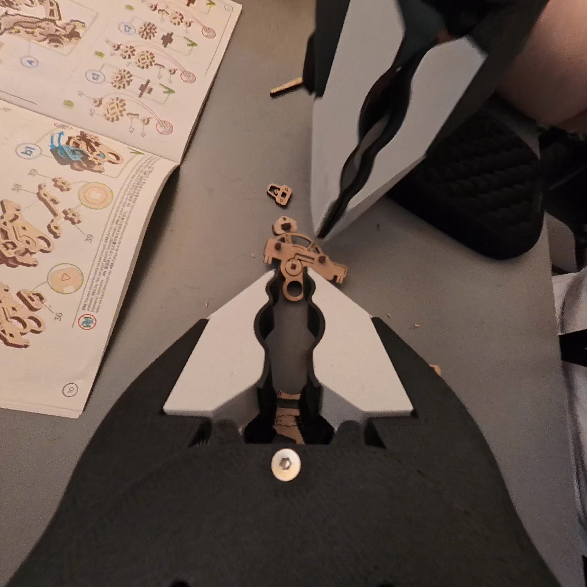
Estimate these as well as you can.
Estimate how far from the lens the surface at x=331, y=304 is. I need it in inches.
roughly 4.0 in
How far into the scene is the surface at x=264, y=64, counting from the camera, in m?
roughly 0.192 m
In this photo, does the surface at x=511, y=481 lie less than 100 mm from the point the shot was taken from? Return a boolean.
false
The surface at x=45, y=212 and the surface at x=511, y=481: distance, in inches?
roughly 13.0 in
